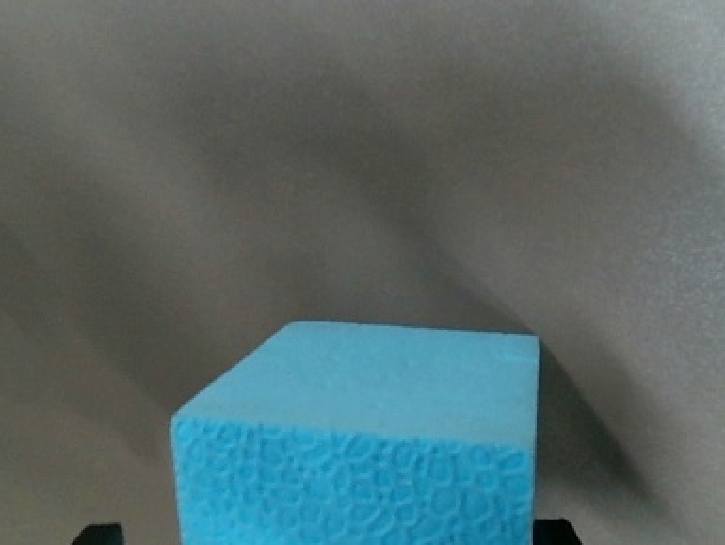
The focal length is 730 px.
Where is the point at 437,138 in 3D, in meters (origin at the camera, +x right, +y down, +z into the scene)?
(0.016, -0.029, 0.156)

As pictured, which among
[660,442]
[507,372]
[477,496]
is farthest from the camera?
[660,442]

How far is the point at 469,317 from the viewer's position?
0.16 metres

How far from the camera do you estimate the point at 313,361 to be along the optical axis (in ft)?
0.47

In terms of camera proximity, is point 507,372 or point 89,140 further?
point 89,140

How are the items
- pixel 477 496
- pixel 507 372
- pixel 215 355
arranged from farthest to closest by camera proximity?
1. pixel 215 355
2. pixel 507 372
3. pixel 477 496

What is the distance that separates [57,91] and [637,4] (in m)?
0.13

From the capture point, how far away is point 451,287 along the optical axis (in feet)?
0.53

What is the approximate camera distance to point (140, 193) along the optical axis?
17.5cm

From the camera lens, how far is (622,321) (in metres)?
0.15

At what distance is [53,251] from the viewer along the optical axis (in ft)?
0.61

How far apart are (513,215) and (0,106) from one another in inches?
4.99

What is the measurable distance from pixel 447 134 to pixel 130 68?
75mm

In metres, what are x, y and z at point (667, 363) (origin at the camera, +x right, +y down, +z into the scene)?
(0.065, 0.019, 0.154)

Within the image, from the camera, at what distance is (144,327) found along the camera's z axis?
18.3 centimetres

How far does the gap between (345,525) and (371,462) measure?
1.1 cm

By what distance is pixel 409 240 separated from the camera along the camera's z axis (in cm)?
16.2

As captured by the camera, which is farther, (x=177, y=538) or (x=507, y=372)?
(x=177, y=538)

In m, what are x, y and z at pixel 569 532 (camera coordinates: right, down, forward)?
(0.040, 0.051, 0.141)

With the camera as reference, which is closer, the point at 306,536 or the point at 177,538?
the point at 306,536

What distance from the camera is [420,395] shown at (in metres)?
0.12

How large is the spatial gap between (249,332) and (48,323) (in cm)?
5.6

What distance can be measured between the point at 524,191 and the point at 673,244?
3.2cm
